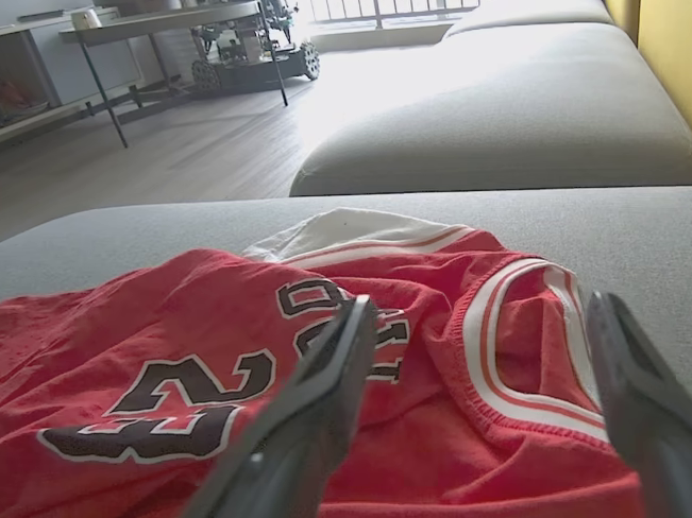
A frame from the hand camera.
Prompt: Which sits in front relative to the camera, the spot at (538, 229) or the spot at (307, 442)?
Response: the spot at (307, 442)

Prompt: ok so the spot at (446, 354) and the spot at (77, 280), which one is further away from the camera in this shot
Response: the spot at (77, 280)

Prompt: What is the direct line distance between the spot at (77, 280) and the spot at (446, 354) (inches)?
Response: about 13.2 inches

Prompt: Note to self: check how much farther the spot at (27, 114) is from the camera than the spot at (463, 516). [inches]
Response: about 91.7 inches

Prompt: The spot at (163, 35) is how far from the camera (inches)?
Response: about 120.3 inches

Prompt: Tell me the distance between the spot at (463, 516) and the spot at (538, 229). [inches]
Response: about 9.5 inches

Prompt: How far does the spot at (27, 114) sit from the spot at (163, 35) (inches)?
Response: about 34.4 inches

